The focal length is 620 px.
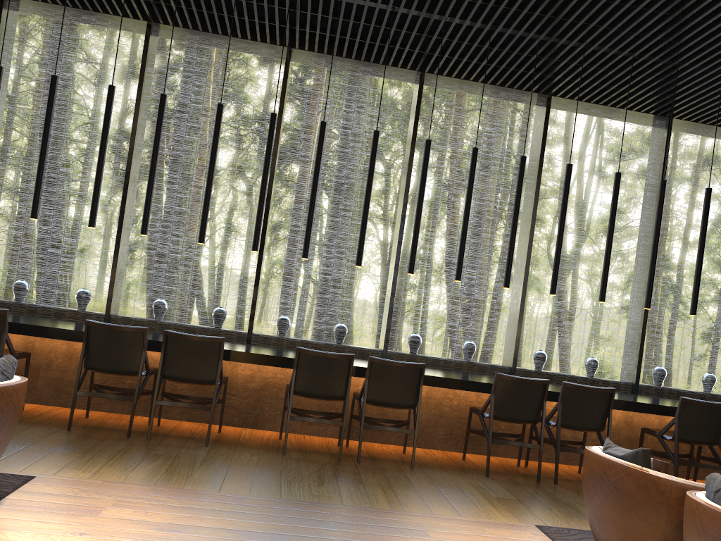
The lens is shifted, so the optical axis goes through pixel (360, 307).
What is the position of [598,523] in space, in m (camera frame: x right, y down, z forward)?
(1.18, 1.07, 3.09)

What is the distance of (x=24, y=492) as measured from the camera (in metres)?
3.17

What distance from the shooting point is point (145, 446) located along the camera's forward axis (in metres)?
4.42

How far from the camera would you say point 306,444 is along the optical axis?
5.22 metres

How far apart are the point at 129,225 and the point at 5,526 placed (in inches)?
175

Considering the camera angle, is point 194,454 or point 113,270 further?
point 113,270

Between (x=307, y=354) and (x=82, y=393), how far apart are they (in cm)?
170

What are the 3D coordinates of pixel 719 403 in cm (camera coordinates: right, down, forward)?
(299, 80, 519)

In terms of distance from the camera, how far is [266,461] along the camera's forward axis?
4492 millimetres

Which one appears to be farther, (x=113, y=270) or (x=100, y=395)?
(x=113, y=270)

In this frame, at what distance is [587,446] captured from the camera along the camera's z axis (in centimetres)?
331

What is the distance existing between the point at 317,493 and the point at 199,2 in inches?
209

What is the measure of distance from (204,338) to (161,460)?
985 millimetres

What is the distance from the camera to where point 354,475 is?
175 inches

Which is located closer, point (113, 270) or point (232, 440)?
point (232, 440)

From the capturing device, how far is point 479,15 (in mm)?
5660

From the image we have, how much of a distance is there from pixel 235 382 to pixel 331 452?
3.70 feet

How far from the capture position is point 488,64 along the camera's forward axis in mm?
6682

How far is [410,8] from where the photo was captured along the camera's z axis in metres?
5.67

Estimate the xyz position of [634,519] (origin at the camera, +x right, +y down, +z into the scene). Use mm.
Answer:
(1274, 985, 2896)

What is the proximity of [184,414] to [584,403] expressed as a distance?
3425 mm

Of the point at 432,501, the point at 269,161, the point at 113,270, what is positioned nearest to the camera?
the point at 432,501

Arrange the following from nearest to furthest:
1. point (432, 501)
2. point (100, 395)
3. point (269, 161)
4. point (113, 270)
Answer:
1. point (432, 501)
2. point (100, 395)
3. point (269, 161)
4. point (113, 270)
